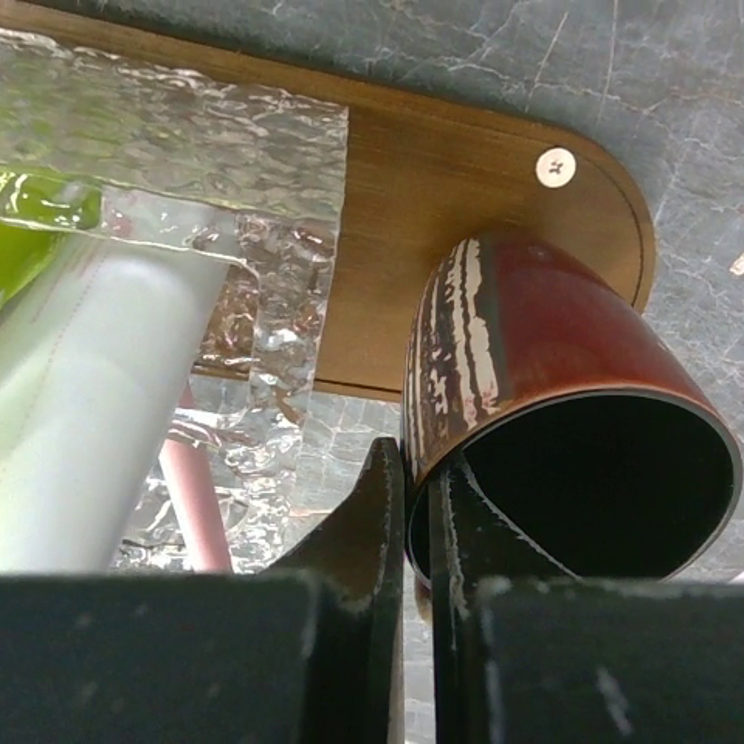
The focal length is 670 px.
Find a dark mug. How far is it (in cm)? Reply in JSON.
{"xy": [552, 391], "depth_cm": 11.0}
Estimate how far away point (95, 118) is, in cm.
12.0
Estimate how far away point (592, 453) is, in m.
0.166
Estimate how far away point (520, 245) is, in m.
0.165
